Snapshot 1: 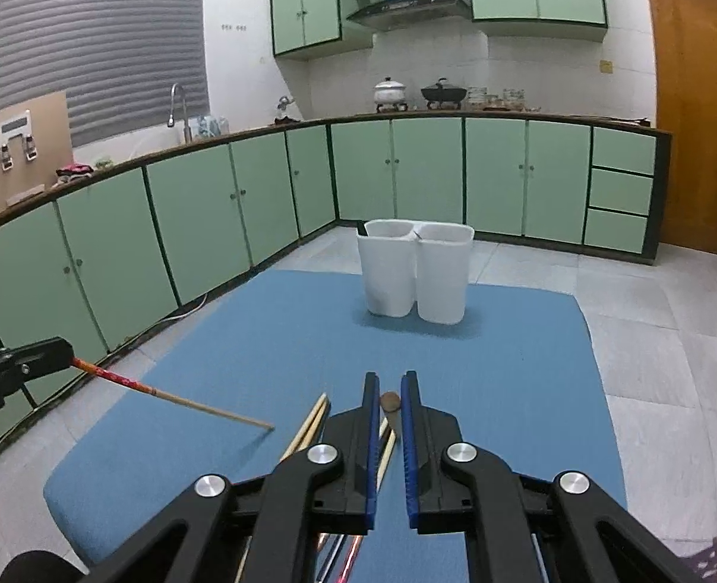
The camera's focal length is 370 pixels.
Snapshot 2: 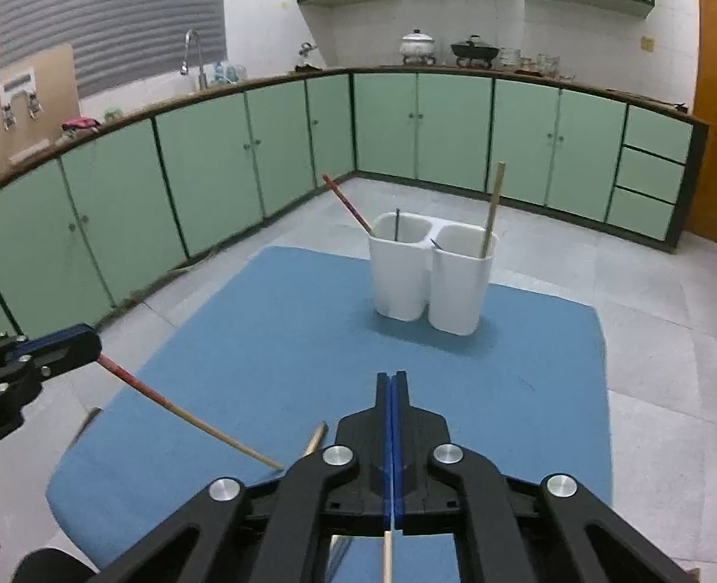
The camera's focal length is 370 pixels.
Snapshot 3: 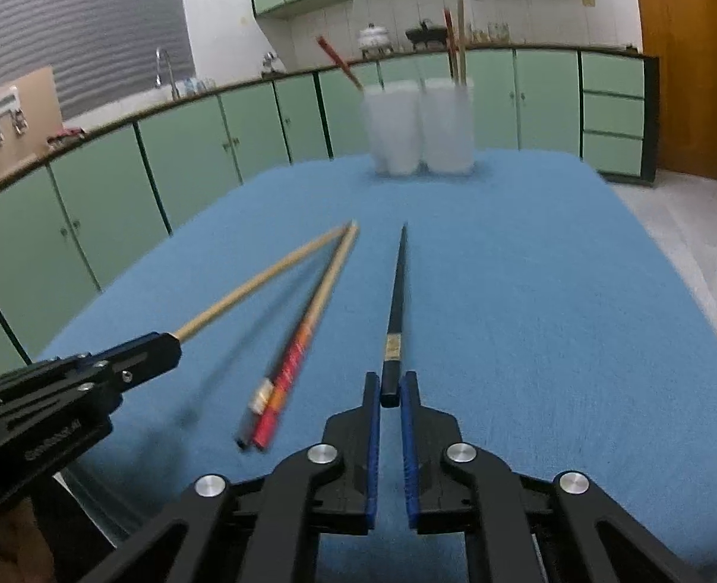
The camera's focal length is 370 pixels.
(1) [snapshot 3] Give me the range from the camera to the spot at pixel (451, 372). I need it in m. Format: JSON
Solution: {"estimate_m": 0.18}
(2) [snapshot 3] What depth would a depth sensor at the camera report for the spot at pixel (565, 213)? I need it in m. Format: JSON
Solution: {"estimate_m": 0.31}
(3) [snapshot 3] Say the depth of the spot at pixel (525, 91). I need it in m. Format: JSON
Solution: {"estimate_m": 1.64}
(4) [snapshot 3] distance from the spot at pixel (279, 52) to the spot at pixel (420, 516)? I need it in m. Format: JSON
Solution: {"estimate_m": 3.23}
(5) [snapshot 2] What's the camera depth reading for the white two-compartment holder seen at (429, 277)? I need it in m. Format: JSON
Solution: {"estimate_m": 0.43}
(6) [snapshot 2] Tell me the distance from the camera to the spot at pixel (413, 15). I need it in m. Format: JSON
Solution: {"estimate_m": 2.06}
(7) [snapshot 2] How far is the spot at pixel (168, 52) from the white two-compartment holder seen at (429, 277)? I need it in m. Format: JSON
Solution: {"estimate_m": 2.09}
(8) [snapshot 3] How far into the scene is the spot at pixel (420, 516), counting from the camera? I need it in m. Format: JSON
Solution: {"estimate_m": 0.06}
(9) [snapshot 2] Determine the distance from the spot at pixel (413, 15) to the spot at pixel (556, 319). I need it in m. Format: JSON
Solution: {"estimate_m": 2.60}
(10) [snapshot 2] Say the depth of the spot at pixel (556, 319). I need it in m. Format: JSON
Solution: {"estimate_m": 0.46}
